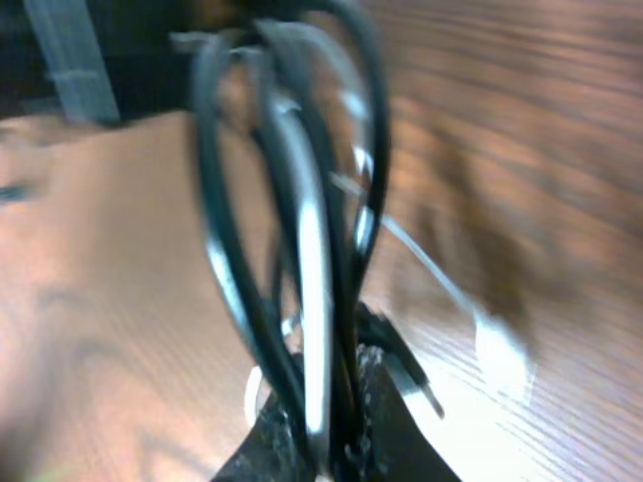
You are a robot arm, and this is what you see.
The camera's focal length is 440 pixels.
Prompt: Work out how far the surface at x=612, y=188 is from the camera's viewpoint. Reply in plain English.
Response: The estimated depth of the surface at x=612, y=188 from the camera is 6.5 inches.

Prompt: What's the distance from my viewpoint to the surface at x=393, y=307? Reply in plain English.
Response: The distance from the camera to the surface at x=393, y=307 is 8.2 inches.

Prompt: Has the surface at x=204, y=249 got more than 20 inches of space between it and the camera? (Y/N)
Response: N

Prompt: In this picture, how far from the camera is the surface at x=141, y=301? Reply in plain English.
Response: Along the camera's viewing axis, the surface at x=141, y=301 is 12.7 inches out.

